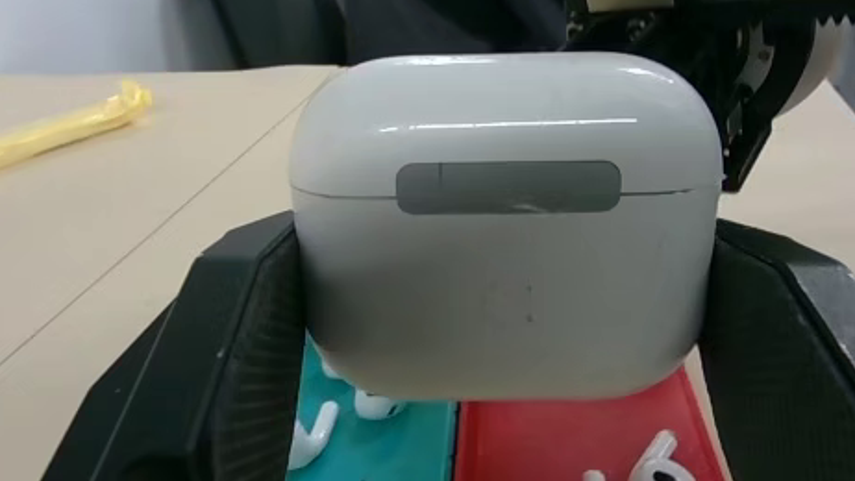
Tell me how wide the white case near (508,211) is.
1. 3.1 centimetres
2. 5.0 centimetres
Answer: 2
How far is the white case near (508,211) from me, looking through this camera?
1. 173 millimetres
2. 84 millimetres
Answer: 2
